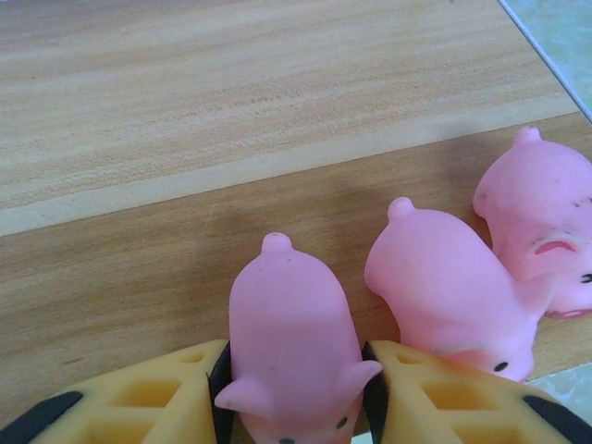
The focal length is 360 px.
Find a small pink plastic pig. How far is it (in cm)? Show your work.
Location: (301, 375)
Edges: (229, 332), (360, 352)
Size in pixels = sqrt((360 - 229)^2 + (352 - 332)^2) = 133 px
Actual size ≈ 2.9 cm
Distance = focal length * actual size / size in pixels = 360 * 2.9 / 133 = 7.8 cm
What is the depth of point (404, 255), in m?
0.085
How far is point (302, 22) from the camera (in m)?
0.154
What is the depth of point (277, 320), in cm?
7.6
